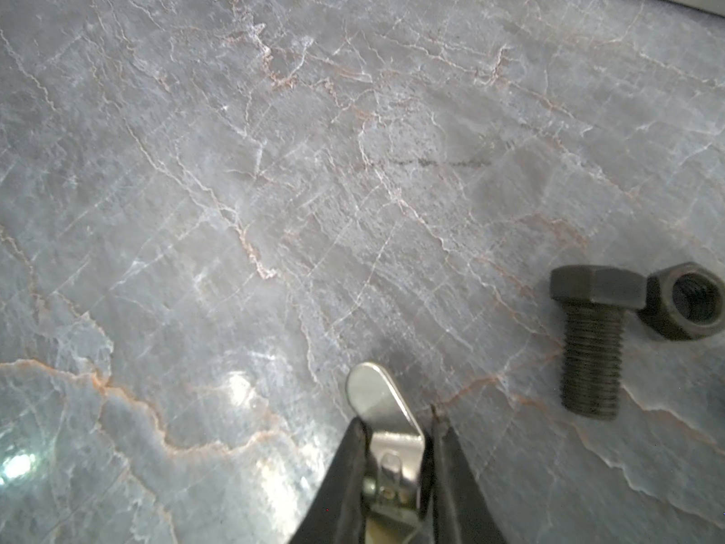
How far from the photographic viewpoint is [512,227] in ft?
0.35

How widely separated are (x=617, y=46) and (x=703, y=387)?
0.13 meters

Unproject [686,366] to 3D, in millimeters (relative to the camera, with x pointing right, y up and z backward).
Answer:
(105, -29, -89)

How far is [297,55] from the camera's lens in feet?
0.46

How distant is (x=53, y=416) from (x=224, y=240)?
3.10 inches

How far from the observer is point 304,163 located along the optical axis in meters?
0.13

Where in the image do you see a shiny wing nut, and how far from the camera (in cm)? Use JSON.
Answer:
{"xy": [376, 395], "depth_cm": 8.5}

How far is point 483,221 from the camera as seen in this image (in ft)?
0.36

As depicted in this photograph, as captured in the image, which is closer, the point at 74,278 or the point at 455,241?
the point at 455,241

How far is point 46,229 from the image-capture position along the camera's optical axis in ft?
0.46

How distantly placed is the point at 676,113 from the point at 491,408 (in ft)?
0.42

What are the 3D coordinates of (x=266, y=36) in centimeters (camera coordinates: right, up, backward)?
(-4.3, 10.1, -14.4)

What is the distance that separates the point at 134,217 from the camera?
133 mm

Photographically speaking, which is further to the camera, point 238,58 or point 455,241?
point 238,58

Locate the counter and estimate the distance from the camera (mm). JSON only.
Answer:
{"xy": [234, 188], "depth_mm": 129}

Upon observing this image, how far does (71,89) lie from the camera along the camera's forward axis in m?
0.15

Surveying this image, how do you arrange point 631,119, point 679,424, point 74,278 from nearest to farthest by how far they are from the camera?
point 679,424 < point 631,119 < point 74,278

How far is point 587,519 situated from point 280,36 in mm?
207

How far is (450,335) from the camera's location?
10.4 cm
